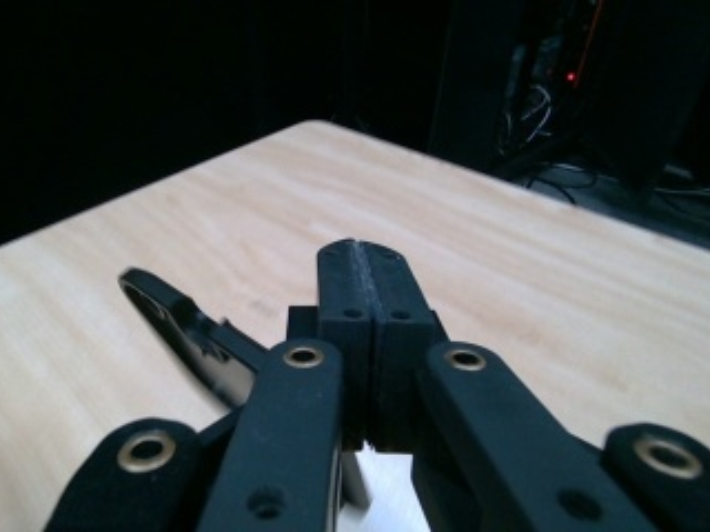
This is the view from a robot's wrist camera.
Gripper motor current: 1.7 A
Query: Calculate the distance from the counter located at (x=535, y=289) to point (x=460, y=479). Measure in mm. Roughly is fine. Tell me briefly.
Result: Roughly 327 mm in a straight line.
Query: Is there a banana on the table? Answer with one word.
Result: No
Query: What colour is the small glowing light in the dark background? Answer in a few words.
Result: Bright red.
Query: What's the depth of point (x=460, y=479) in this frame? Measure in mm. Roughly is fine. Answer in a sentence.
Result: I'd say 66 mm.
Query: Need to know the nearer one: the counter located at (x=535, y=289) or point (x=94, y=402). Answer in a sentence.
Result: The nearer one is point (x=94, y=402).
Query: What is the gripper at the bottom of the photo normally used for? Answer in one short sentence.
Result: It is used for grasping and holding objects.
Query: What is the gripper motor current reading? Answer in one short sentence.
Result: The gripper motor current is 1.7 A.
